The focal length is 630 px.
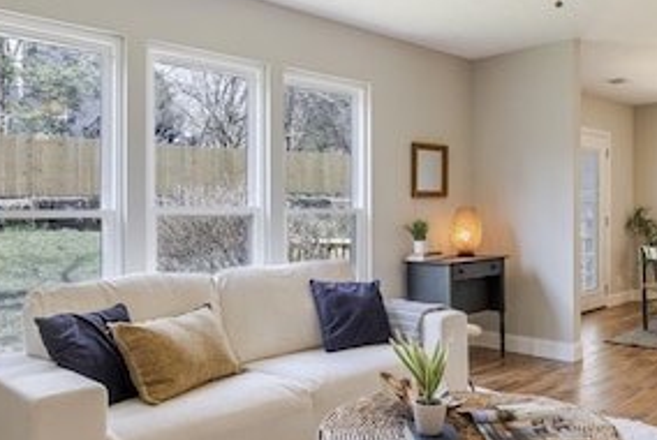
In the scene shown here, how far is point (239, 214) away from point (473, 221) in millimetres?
2210

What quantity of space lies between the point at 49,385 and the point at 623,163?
7.41m

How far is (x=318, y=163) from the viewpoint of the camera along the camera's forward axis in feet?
14.9

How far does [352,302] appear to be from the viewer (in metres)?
3.52

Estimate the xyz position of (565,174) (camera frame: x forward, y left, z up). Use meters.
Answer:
(4.90, -1.91, 0.36)

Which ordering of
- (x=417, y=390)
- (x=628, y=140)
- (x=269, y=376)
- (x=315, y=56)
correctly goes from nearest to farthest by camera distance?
(x=417, y=390), (x=269, y=376), (x=315, y=56), (x=628, y=140)

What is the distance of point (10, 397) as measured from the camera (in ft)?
7.37

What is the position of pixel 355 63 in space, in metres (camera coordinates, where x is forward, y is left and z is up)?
(4.67, -0.22, 1.16)

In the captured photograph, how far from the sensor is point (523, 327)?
5.23m

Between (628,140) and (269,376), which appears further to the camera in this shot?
(628,140)

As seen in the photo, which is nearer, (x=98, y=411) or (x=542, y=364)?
(x=98, y=411)

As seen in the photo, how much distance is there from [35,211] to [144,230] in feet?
1.80

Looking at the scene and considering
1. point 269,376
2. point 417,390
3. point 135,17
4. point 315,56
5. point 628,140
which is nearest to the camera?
point 417,390

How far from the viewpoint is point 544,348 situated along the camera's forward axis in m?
5.06

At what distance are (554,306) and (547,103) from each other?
5.45 ft

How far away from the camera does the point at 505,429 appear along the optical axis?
2023 mm

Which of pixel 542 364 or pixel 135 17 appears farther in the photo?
pixel 542 364

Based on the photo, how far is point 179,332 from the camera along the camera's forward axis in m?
2.81

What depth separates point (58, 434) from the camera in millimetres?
2142

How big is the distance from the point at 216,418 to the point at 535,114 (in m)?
3.78

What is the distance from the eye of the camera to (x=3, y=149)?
3.17 meters

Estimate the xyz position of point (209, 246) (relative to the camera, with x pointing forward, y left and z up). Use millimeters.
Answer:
(3935, 710, -163)

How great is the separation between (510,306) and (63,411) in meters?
4.00
